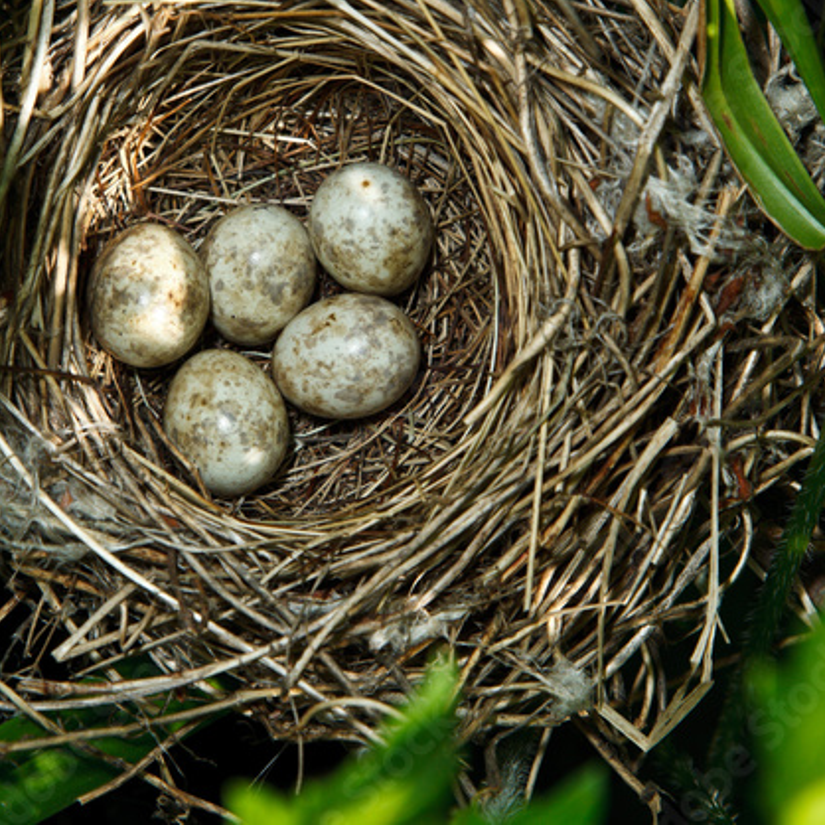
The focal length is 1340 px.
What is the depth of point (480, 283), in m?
0.18
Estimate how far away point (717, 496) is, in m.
0.15
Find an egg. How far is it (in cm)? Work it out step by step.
Position in the image: (346, 356)
Edge pixels: (273, 375), (417, 338)
Size in the image = √((417 − 273)² + (375 − 338)²) = 149 px
Actual size ≈ 2.0 cm
Depth = focal length × actual size / size in the image = 1340 × 2.0 / 149 = 18.0 cm
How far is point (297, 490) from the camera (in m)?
0.18
